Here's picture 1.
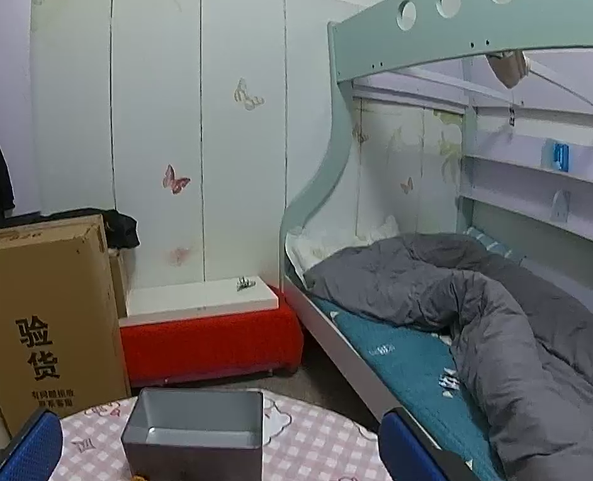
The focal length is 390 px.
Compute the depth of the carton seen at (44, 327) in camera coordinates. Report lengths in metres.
From the lens, the carton seen at (44, 327) is about 0.93 m away.
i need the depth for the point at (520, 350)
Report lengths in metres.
Looking through the camera, the point at (520, 350) is about 0.85 m away.
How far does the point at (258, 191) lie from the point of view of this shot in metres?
The point at (258, 191) appears at a camera distance of 1.83 m.
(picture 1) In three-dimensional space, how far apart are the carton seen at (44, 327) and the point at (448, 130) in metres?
The estimated distance from the point at (448, 130) to the carton seen at (44, 327) is 2.22 m.
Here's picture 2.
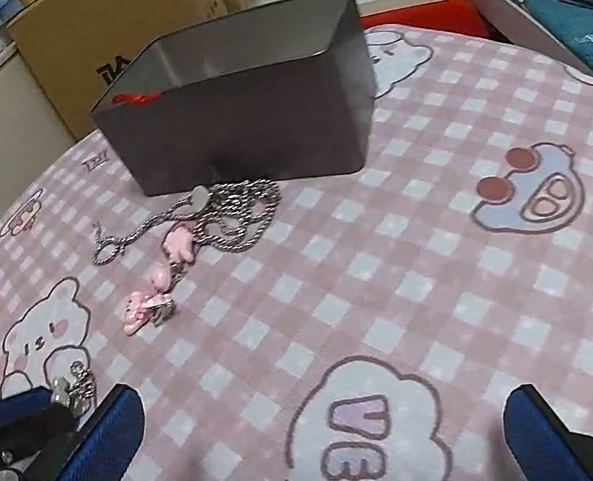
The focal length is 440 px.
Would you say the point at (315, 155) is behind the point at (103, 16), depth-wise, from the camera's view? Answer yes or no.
No.
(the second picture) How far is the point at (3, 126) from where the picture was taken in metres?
The estimated depth of the point at (3, 126) from the camera is 0.83 m.
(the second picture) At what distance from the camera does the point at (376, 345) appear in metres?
The scene depth at the point at (376, 345) is 0.16 m.
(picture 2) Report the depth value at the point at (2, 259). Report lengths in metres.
The camera's distance to the point at (2, 259) comes out to 0.29 m.
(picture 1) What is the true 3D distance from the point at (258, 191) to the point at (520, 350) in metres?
Taking depth into account, the point at (258, 191) and the point at (520, 350) are 1.33 m apart.
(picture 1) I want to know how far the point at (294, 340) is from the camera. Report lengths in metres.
The distance from the camera to the point at (294, 340) is 1.67 m.
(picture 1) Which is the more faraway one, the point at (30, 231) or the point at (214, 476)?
Of the point at (30, 231) and the point at (214, 476), the one farther from the camera is the point at (30, 231).
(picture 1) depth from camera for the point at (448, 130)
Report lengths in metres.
The image puts the point at (448, 130) at a depth of 2.12 m.
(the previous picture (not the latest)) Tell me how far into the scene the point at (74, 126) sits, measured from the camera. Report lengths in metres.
The point at (74, 126) has a depth from the camera of 1.45 m.
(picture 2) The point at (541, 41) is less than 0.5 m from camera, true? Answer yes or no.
No.
